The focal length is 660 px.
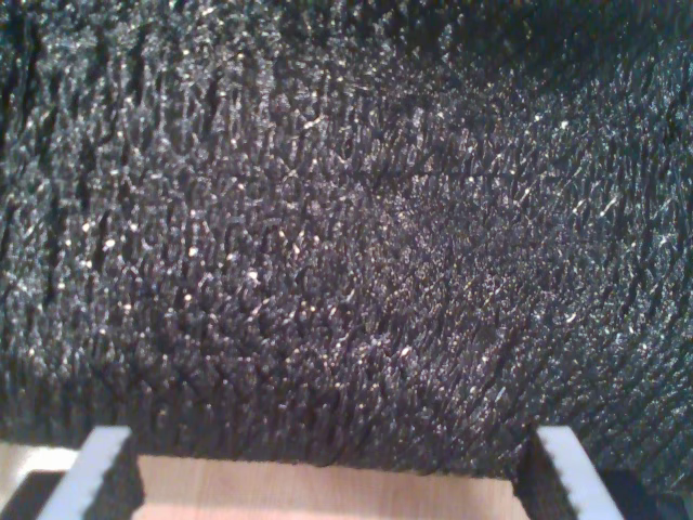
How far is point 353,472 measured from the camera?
306 mm

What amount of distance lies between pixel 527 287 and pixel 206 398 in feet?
0.403

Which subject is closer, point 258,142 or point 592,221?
point 258,142

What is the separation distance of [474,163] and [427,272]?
0.162 ft

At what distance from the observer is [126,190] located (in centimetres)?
21.2

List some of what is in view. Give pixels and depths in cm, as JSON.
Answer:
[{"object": "light wooden desk", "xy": [326, 493], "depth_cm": 30.1}]

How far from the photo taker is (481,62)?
0.264 meters

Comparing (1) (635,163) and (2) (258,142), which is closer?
(2) (258,142)

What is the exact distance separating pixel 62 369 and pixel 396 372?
10.5 cm

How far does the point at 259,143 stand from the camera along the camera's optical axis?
229mm

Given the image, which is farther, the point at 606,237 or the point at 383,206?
the point at 606,237

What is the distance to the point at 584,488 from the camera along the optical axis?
0.348 feet

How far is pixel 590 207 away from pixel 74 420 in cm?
20.3

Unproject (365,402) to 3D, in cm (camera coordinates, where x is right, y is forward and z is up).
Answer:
(0.6, 22.0, -4.6)

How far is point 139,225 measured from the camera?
0.211 metres

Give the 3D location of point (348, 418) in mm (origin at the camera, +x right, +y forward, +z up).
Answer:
(0, 218, -51)

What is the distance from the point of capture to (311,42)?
0.801ft

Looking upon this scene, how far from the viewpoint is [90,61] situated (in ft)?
0.715
